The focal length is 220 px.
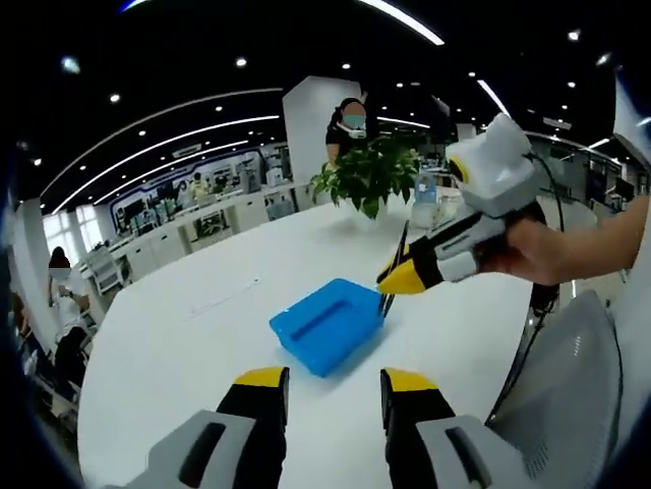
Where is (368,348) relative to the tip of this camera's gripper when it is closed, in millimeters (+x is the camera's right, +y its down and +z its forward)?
(48, 78, 207)

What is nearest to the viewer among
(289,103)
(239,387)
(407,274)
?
(239,387)

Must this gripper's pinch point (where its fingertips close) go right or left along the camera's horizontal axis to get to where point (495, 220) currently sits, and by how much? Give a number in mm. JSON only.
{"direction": "right", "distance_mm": 126}

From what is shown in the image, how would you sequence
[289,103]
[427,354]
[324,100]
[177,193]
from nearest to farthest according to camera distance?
[427,354], [324,100], [289,103], [177,193]

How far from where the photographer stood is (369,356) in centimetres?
30.9

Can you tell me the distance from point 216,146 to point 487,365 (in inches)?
224.61

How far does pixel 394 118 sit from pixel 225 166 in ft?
14.055

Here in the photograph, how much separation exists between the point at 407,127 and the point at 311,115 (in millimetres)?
3069

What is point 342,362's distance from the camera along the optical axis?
1.003 feet

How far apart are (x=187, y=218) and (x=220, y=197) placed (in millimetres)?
1999

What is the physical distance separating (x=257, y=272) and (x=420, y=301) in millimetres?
449

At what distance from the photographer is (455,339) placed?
0.301 meters

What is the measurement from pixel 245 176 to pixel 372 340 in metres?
3.113

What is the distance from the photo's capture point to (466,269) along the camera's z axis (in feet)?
0.499

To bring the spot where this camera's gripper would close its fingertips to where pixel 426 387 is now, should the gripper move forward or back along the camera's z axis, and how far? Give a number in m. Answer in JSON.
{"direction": "back", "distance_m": 0.036}

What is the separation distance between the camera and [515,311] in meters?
0.313

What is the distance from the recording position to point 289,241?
30.74 inches

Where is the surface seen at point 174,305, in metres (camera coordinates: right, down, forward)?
(-0.479, 0.123, 0.491)

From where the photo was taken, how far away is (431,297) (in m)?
0.404

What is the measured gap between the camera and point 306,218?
1.044 meters

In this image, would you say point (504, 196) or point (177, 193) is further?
point (177, 193)

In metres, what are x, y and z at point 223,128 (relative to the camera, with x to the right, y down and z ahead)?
(-2.573, -3.043, 3.647)

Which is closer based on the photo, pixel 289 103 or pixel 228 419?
pixel 228 419

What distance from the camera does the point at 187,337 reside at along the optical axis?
1.219 ft

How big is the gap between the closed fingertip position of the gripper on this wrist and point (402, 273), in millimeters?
102

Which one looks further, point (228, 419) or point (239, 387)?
point (239, 387)

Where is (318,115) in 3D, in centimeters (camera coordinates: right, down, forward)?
(-24.6, -201.7, 242.1)
